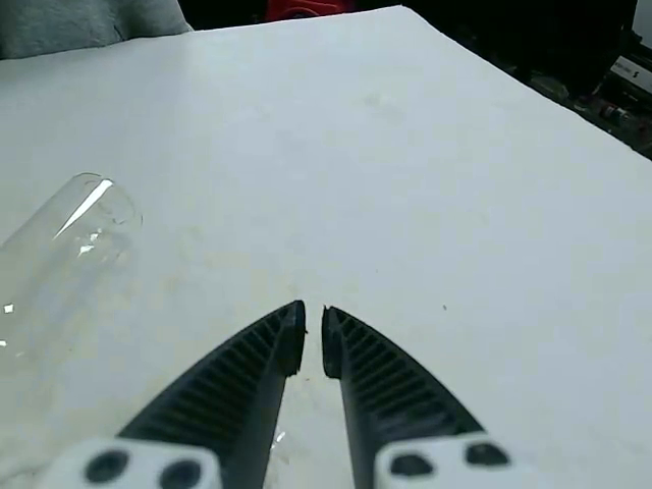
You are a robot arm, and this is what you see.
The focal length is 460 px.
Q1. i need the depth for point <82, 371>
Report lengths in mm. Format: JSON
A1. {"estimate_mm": 233}

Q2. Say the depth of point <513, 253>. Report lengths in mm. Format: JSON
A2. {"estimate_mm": 323}

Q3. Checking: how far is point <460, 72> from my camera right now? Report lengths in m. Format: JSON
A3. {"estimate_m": 0.505}

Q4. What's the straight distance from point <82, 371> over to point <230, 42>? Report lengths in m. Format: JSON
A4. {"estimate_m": 0.393}

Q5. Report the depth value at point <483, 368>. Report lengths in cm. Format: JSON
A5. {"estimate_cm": 25.8}

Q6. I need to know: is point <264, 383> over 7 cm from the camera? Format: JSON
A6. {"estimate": true}

